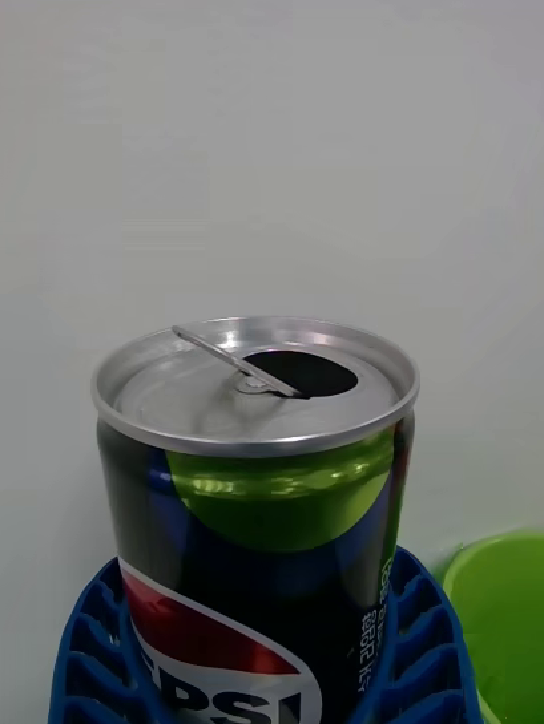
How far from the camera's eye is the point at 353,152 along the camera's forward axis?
180 mm

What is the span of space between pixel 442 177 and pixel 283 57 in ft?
0.240

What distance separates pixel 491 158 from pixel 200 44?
117 millimetres

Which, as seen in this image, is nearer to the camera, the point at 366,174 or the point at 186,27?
the point at 186,27

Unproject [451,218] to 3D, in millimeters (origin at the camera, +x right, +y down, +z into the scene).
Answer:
(70, -56, 205)

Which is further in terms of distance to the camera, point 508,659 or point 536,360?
point 508,659

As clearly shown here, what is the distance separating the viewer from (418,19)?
0.173 meters

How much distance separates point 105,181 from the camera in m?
0.154

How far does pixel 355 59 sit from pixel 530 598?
30.9 centimetres

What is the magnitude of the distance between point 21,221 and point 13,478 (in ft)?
0.285

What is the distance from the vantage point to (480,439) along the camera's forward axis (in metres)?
0.264

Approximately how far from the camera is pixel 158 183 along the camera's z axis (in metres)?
0.160

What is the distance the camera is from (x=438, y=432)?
0.250 metres

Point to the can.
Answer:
[261,540]

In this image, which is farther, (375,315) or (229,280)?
(375,315)

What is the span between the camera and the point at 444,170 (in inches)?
7.72

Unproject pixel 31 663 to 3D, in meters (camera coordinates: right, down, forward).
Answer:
(-0.100, 0.126, 0.211)

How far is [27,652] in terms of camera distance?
0.681ft
